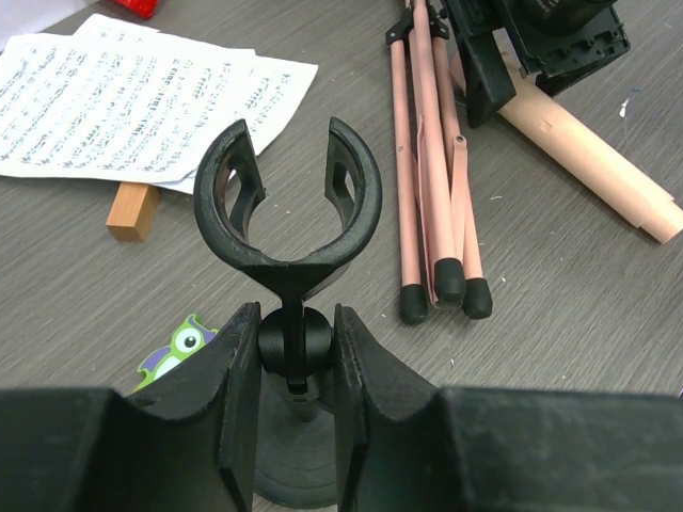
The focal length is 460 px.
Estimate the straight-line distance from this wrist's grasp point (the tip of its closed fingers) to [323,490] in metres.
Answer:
0.165

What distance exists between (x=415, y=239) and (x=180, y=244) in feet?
0.614

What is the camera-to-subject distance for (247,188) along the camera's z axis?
0.132m

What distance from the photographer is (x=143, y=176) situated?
37.1 cm

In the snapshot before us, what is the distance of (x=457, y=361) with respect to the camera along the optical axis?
32.3cm

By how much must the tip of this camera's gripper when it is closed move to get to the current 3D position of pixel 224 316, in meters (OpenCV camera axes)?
(-0.072, 0.026, 0.188)

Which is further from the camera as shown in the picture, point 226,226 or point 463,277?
point 463,277

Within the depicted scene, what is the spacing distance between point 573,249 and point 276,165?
25.1 centimetres

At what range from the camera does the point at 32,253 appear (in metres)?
0.362

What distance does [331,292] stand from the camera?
0.347 metres

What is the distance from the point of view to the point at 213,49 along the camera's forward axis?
0.491 m

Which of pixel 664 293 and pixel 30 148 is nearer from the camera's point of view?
pixel 664 293

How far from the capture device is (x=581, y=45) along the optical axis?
0.350 m

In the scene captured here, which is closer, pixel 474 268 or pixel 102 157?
pixel 474 268

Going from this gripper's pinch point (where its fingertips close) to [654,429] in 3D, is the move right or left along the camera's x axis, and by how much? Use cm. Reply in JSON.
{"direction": "right", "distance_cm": 3.8}

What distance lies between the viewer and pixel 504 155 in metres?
0.417

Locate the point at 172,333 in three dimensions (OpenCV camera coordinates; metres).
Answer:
(-0.125, 0.057, 0.329)

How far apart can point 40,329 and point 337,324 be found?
0.308 metres

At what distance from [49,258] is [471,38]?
376 millimetres

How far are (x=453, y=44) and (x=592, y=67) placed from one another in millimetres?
166

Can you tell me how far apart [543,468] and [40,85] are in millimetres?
582

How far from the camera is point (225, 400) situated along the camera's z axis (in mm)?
80

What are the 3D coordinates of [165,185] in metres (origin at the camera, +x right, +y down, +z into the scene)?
(-0.142, -0.057, 0.362)

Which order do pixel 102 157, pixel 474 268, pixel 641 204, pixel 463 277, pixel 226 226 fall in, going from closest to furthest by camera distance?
pixel 226 226, pixel 463 277, pixel 474 268, pixel 641 204, pixel 102 157

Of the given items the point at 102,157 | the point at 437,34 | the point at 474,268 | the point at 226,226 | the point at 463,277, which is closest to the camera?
the point at 226,226

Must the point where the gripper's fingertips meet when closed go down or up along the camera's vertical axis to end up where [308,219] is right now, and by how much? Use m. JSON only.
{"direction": "up", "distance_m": 0.049}

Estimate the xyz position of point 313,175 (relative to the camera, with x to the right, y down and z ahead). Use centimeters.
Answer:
(-2.6, -7.1, 40.5)
